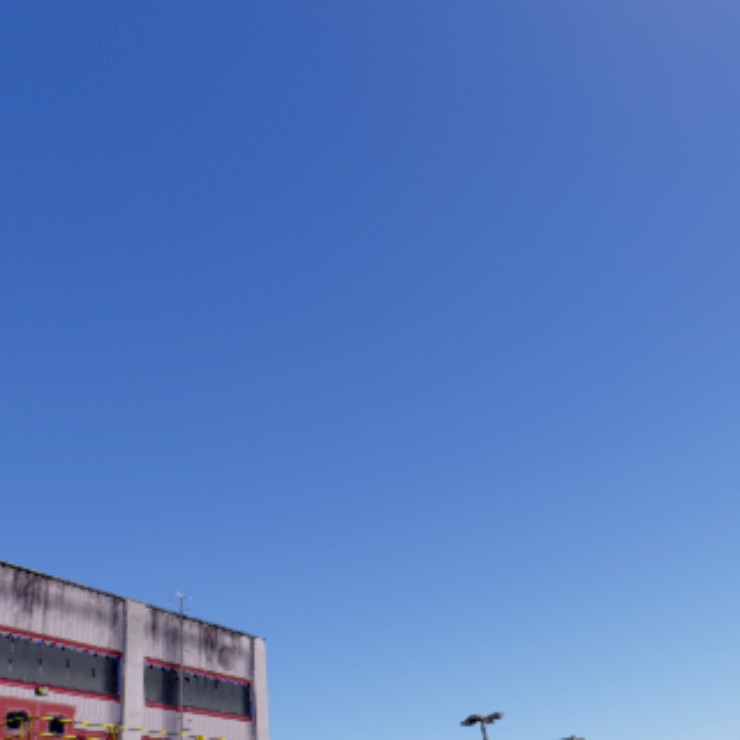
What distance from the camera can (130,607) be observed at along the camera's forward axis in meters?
30.9

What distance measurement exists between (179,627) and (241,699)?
5036 mm

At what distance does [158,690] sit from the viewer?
1196 inches

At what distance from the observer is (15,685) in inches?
994

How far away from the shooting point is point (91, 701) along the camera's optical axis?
89.7ft

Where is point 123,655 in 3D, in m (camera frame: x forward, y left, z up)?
(29.48, 9.92, -11.85)

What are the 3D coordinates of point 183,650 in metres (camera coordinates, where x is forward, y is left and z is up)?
(32.47, 8.31, -12.92)

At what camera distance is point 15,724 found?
965 inches

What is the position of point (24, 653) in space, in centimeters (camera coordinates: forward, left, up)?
(2630, 1224, -1037)

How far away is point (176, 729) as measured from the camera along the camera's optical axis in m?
30.0

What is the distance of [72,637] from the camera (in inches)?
1107

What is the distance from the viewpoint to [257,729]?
33697 millimetres

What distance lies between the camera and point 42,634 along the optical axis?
1068 inches
